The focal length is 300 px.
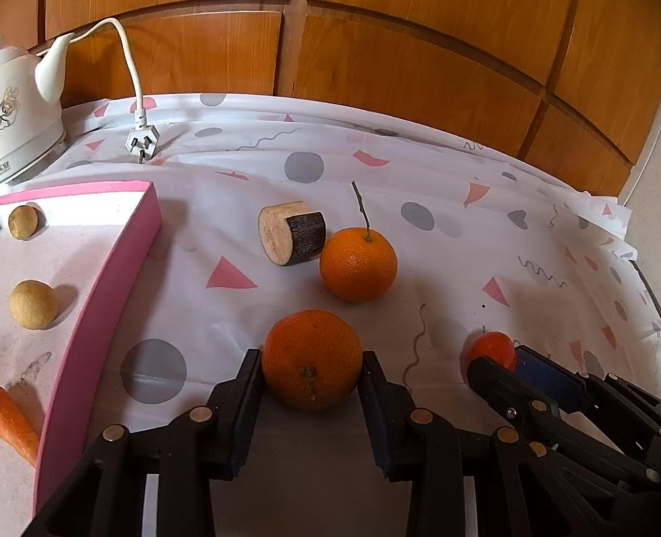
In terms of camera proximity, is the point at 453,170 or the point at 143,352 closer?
the point at 143,352

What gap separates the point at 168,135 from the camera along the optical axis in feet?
0.864

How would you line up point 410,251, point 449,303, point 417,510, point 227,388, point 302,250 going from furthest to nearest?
point 410,251
point 449,303
point 302,250
point 227,388
point 417,510

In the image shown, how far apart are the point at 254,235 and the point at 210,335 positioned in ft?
0.239

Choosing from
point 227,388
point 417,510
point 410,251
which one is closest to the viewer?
point 417,510

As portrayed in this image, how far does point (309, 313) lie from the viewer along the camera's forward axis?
110 mm

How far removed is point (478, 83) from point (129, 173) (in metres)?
0.423

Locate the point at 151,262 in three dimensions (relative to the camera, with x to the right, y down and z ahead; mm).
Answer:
(-97, -4, 141)

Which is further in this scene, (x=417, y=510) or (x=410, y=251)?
(x=410, y=251)

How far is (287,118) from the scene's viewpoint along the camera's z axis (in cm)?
31.7

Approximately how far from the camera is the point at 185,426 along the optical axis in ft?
0.215

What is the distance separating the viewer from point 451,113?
0.350 metres

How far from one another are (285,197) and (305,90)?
0.690 ft

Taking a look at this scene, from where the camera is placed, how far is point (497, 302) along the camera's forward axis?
0.615 ft

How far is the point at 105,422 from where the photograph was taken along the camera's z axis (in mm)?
80

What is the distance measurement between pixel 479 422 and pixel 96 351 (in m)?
0.178

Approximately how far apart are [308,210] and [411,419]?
0.382ft

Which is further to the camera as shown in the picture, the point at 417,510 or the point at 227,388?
the point at 227,388

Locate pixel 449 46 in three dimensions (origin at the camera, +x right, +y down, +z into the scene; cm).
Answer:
(15.9, -28.8, 28.2)

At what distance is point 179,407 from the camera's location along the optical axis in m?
0.096

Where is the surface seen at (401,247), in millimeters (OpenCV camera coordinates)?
(49, -15, 203)

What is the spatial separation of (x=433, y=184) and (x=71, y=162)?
36.3 centimetres

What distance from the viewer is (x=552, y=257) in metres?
0.255
